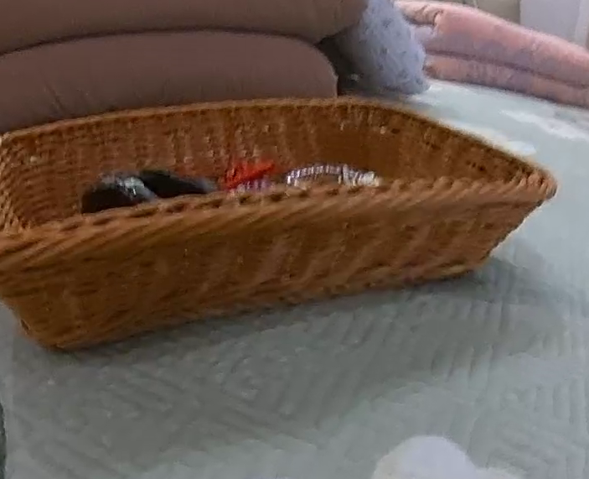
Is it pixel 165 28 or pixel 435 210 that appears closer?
pixel 435 210

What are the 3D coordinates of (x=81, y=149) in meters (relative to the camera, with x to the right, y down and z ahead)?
(-0.131, -0.062, 0.304)

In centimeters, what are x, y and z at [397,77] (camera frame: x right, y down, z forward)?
(15.6, -26.6, 79.3)

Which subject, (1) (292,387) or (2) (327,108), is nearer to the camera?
(1) (292,387)

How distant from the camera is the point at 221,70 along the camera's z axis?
0.632m

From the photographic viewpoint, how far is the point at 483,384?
19.3 centimetres

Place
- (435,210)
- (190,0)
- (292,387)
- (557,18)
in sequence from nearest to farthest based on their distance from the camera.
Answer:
1. (292,387)
2. (435,210)
3. (190,0)
4. (557,18)

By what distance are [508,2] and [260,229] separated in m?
2.100

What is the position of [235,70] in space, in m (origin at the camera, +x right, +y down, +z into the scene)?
(-0.076, -0.219, 0.639)

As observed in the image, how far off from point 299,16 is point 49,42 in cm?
32.0

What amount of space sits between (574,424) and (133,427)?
169 millimetres

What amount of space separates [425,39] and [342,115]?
1095mm

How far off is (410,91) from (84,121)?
62.7cm

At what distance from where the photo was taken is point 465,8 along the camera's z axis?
128.4 cm

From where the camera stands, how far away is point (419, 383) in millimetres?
191

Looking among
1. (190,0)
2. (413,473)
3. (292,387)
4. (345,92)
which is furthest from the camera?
(345,92)

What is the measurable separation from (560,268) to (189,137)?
25.2cm

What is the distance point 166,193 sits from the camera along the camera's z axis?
249mm

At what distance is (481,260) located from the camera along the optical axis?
27.0 cm

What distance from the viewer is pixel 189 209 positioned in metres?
0.172

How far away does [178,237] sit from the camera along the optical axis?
6.51 inches

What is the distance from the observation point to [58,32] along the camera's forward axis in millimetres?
555

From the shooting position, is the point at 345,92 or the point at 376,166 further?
the point at 345,92
